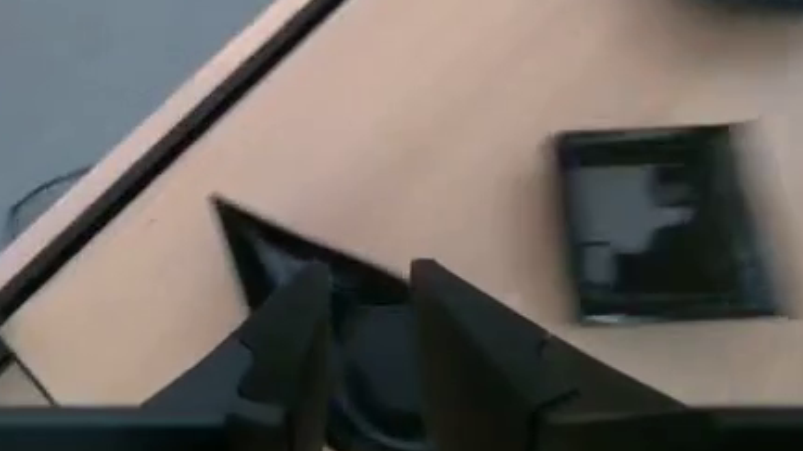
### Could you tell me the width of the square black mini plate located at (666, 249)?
About 6.1 centimeters.

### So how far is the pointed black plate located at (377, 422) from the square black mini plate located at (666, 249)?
10.6 centimeters or so.

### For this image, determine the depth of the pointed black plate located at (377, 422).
Estimated at 17.5 centimeters.

